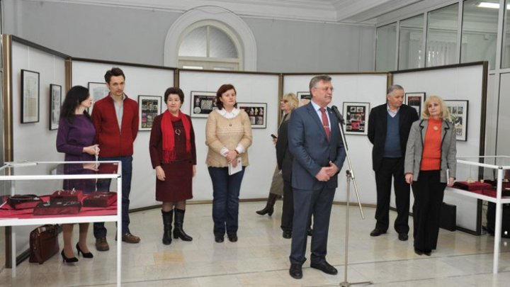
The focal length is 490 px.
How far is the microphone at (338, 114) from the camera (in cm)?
409.0
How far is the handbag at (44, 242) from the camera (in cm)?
464.8
